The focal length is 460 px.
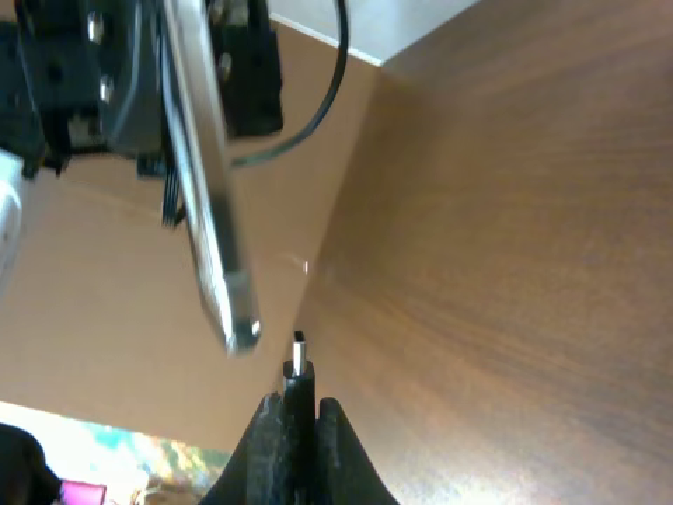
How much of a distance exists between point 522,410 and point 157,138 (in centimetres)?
31.7

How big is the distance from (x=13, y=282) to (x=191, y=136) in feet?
2.768

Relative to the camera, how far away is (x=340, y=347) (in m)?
0.674

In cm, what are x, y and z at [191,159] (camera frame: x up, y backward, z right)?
(1.8, -8.8, -2.9)

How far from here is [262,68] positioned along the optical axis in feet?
0.670

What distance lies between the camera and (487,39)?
0.566m

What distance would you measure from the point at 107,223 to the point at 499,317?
0.675 metres

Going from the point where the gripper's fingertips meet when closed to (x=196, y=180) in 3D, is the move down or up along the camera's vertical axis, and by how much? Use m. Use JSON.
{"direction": "up", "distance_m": 0.049}

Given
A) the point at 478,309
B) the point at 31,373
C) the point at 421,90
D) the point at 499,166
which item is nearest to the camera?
the point at 478,309

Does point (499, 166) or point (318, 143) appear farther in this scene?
point (318, 143)

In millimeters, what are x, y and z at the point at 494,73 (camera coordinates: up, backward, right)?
(204, -529, 180)

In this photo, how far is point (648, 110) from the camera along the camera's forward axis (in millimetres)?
333

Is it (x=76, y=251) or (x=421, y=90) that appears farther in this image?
(x=76, y=251)

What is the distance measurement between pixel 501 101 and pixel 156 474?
2.719m

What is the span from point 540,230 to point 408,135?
0.345 m

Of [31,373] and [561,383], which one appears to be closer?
[561,383]

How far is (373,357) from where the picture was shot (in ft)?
1.883

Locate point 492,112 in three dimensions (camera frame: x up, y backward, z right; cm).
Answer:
(15.3, -50.7, 17.0)

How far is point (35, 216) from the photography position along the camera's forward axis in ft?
2.450

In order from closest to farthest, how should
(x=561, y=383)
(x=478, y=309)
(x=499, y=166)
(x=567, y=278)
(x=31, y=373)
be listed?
(x=561, y=383) → (x=567, y=278) → (x=478, y=309) → (x=499, y=166) → (x=31, y=373)

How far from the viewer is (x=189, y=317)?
84.3cm

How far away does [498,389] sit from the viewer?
1.230 feet

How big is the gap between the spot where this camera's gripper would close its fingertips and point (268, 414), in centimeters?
1.6

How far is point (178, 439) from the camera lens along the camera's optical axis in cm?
85.8

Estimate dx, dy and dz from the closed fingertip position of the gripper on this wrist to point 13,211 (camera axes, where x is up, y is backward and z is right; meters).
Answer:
(0.058, -0.147, -0.174)

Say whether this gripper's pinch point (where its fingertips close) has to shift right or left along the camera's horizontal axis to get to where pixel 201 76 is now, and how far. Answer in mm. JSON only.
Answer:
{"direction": "left", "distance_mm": 21}

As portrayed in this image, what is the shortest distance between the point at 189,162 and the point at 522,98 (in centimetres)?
45.6
